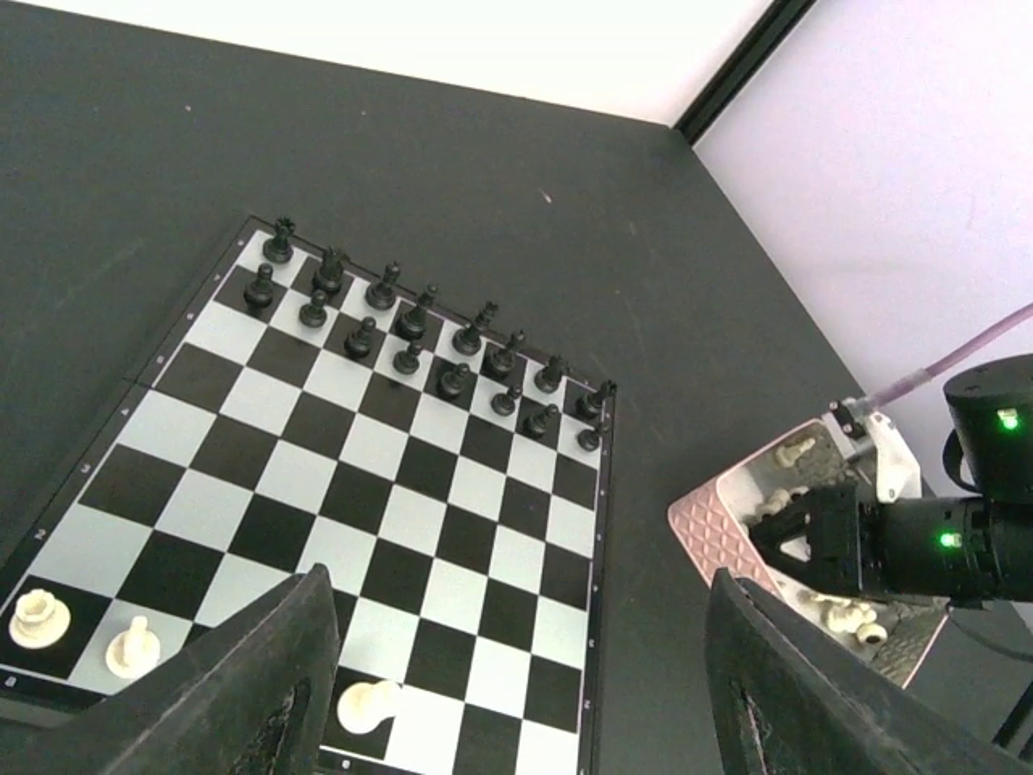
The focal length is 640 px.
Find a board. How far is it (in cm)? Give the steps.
Pixel: (260, 456)
Endpoints: (83, 457), (603, 550)
Size in pixels = √((603 − 83)² + (550 − 457)²) = 528 px
Real size ≈ 27.2 cm
Depth = focal length × real size / size in pixels = 640 × 27.2 / 528 = 33.0 cm
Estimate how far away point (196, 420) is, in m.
0.306
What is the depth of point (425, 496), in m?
0.344
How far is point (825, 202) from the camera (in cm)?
74.8
